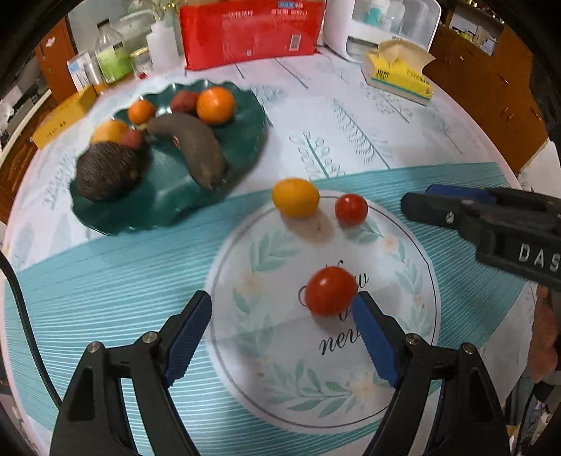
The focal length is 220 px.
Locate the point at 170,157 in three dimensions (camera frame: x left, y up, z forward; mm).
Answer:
(112, 83, 191)

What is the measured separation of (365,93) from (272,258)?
0.322m

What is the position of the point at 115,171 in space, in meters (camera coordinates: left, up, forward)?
(0.142, 0.058, 0.140)

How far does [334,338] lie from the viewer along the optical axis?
14.0 cm

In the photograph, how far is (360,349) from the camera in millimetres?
136

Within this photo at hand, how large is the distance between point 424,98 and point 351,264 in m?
0.389

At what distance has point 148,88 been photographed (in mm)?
277

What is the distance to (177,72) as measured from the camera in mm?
304

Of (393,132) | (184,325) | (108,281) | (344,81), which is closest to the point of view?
(184,325)

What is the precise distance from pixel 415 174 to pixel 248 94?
0.716ft

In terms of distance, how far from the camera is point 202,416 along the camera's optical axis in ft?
0.357

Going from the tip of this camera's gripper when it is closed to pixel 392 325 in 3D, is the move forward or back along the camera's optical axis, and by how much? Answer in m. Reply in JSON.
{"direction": "back", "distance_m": 0.052}

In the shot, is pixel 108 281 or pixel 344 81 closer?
pixel 108 281

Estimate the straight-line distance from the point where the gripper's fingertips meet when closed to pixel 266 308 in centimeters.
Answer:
2.4

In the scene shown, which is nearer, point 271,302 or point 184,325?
point 184,325

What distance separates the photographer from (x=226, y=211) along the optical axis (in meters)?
0.176

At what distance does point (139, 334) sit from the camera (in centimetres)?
12.9

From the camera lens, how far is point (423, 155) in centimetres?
22.9

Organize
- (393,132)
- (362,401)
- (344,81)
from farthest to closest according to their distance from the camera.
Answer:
(344,81)
(393,132)
(362,401)

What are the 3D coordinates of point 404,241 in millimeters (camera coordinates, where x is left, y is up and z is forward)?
(-114, -3, 174)

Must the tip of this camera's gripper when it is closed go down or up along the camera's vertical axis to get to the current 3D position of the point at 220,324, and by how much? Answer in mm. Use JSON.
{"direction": "down", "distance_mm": 27}

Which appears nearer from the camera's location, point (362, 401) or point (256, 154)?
point (362, 401)

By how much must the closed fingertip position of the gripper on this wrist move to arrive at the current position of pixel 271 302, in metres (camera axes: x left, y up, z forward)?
(0.005, -0.011, 0.018)

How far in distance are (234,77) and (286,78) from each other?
87 millimetres

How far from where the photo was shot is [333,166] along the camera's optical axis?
0.667ft

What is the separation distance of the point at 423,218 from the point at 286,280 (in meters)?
0.103

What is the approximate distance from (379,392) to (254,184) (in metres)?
0.206
